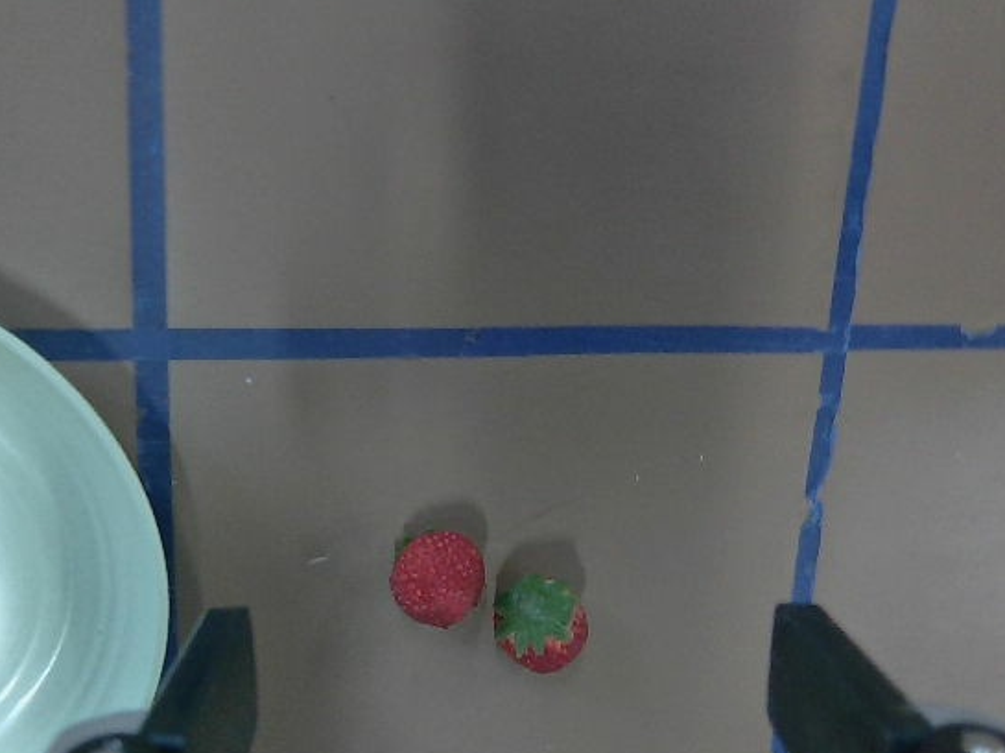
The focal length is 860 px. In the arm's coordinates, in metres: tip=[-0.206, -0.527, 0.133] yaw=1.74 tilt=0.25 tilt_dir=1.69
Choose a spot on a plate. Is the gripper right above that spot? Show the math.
Plate: pixel (4, 573)
Going straight down, the gripper lands at: (391, 455)
Error right in the image ≈ -0.121 m
Error up in the image ≈ -0.026 m
Image right, in the arm's axes = (cos(yaw), sin(yaw)) = (cos(1.74), sin(1.74)) = (-0.168, 0.986)
Image up, in the arm's axes = (-sin(yaw), cos(yaw)) = (-0.986, -0.168)
Move = error right * image right + error up * image up = -0.121 * (-0.168, 0.986) + (-0.026) * (-0.986, -0.168) = (0.046, -0.115) m
Target = tip + move = (-0.206, -0.527) + (0.046, -0.115) = (-0.160, -0.642) m
Distance to move = sqrt(0.046^2 + (-0.115)^2) = 0.124 m
Lined up (within 0.02 m)? 0.124 >= 0.02, so no
